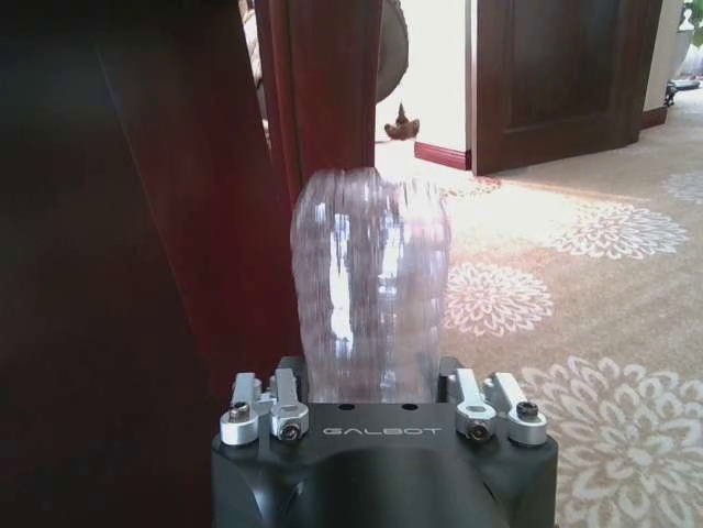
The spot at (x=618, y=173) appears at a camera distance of 1.690 meters.
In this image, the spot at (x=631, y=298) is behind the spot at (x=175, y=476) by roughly 0.352 meters.
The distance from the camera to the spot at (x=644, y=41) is 1.817 meters.
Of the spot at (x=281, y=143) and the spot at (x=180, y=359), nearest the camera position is the spot at (x=281, y=143).
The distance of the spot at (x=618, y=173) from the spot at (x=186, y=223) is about 1.722 meters.
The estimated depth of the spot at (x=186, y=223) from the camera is 0.617 meters.
